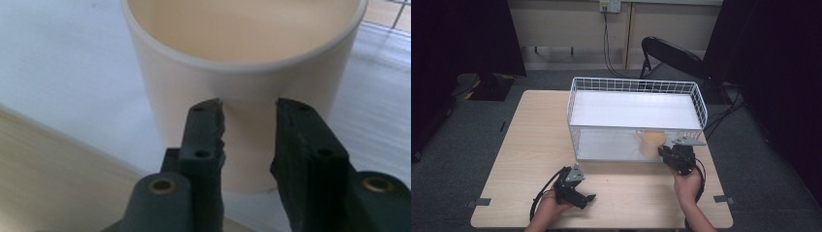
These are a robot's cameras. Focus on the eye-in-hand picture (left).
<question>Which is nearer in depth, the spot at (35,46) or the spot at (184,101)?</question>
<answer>The spot at (184,101).</answer>
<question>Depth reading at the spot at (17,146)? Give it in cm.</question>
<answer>Approx. 21.6 centimeters.</answer>
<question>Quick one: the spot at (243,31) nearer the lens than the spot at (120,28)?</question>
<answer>Yes.</answer>
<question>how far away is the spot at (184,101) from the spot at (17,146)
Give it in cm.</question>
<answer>Approx. 15.3 centimeters.</answer>
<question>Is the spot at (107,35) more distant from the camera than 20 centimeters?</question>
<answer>Yes.</answer>
